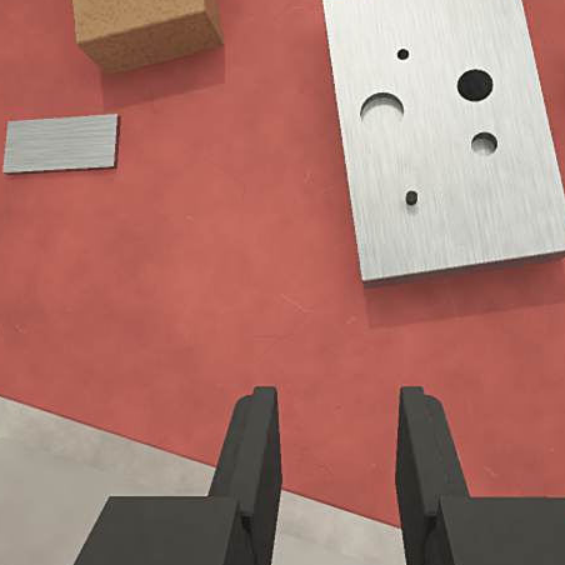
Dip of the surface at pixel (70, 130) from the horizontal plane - 0°
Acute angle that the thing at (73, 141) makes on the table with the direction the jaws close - 0°
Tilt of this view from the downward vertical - 16°
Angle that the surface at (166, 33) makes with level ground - 90°
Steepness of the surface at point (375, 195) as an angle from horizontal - 0°
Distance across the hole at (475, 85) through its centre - 0.02 m
